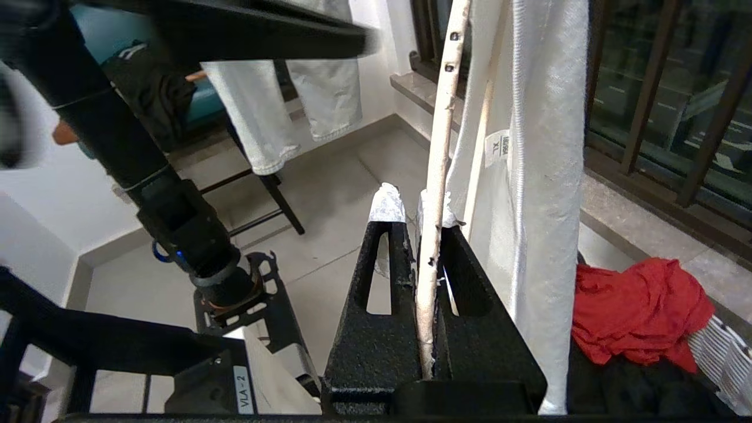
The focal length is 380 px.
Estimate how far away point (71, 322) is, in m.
0.224
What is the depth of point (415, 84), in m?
1.565
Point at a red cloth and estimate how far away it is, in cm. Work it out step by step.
Position in the image: (643, 306)
Edge pixels: (638, 363), (648, 259)
Span in the image = sqrt((648 - 638)**2 + (363 - 259)**2) = 104 px
True span ~ 16.7 cm
Depth = focal length * true span / span in the image = 380 * 16.7 / 104 = 61.0 cm
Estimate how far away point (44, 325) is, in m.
0.216
